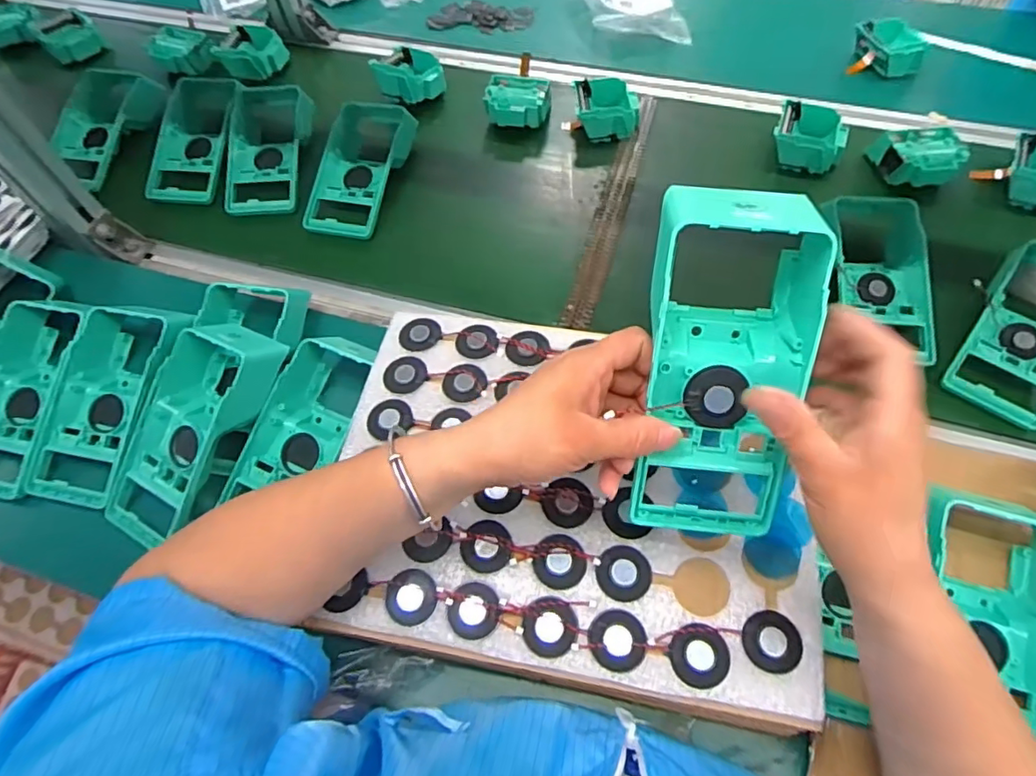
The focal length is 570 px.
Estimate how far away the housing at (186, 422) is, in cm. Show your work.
Edge pixels: (246, 326), (127, 534)
Real span ≈ 20.0 cm
Apparent span = sqrt((246 - 127)^2 + (534 - 326)^2) = 240 px
Depth = focal length * real span / apparent span = 570 * 20.0 / 240 = 47.5 cm
